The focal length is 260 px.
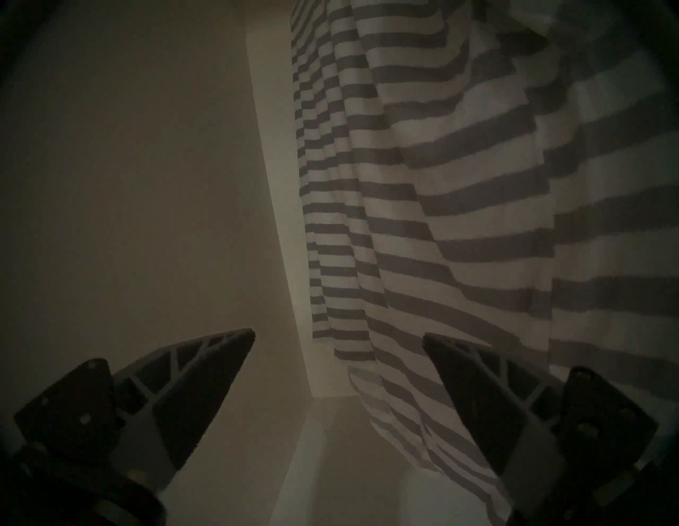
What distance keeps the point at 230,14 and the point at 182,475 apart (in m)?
0.71

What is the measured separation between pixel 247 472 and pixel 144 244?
29.8 centimetres

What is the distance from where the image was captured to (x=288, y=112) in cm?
49.0

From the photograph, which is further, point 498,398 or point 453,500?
point 453,500

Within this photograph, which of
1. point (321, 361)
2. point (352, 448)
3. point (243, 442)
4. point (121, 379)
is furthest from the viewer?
point (321, 361)

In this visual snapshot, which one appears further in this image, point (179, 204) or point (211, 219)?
point (211, 219)

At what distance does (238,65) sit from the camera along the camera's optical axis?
43.7 centimetres

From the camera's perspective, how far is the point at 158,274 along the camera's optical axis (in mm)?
218

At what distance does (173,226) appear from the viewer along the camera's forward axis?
247 mm

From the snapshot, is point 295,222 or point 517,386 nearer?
point 517,386

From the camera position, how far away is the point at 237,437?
288 mm

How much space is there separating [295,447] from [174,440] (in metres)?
0.48

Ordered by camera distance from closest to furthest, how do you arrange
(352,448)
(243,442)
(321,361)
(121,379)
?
(121,379) → (243,442) → (352,448) → (321,361)

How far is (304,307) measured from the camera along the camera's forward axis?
553mm

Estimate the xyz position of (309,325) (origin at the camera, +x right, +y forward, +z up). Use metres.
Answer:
(-0.060, 0.556, -0.139)

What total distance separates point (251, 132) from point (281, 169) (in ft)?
0.29

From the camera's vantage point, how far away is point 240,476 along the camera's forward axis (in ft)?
0.89

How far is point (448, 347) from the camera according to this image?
0.09 metres

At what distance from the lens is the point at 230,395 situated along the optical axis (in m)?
0.29

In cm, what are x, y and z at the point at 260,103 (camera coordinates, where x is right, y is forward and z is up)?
(-15.6, 49.2, 32.1)

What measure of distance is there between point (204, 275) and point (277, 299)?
0.21m

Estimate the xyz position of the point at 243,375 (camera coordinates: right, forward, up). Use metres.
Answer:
(-0.125, 0.332, -0.153)

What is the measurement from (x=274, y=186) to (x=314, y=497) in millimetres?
548
